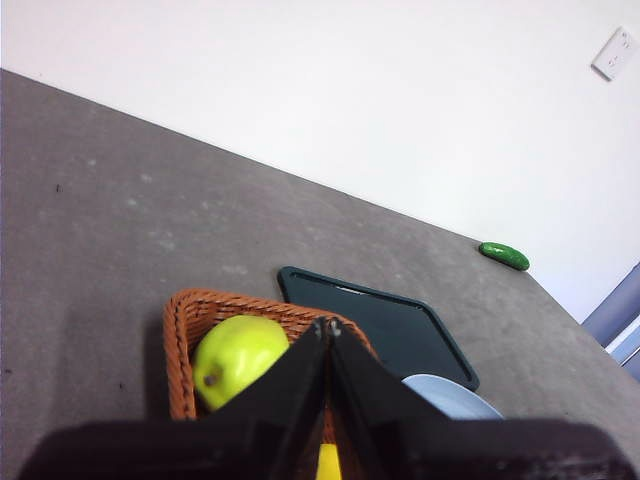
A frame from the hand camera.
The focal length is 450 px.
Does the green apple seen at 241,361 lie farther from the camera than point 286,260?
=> No
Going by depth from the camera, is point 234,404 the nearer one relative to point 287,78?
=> Yes
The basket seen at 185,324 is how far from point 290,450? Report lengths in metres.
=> 0.276
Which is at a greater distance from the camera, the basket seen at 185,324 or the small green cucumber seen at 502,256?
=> small green cucumber
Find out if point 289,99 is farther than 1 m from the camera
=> No
